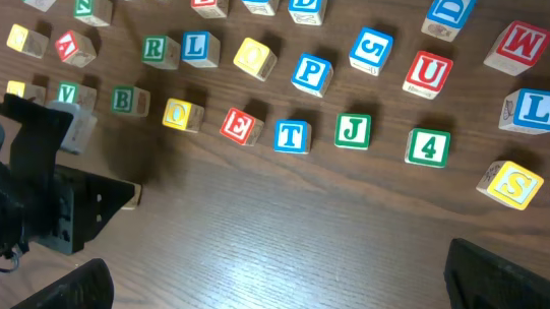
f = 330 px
How far in front of the end effector tip, along its axis, is the yellow cube located at column 255, row 59 (inches)? A rough figure will do. Answer in JSON. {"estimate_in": 10}
Is the gripper to the left of the small wooden cube located at column 510, row 184 in the image? Answer in JSON. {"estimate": true}
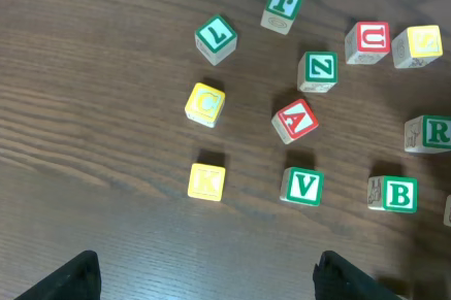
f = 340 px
How far in front of the end effector tip, along its axis, is the yellow cube located at column 205, row 181 (inches)? A rough figure will do. Answer in JSON. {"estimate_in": 7}
Is the gripper to the left of the small wooden cube located at column 416, row 44 in the image? Answer in JSON. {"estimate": true}
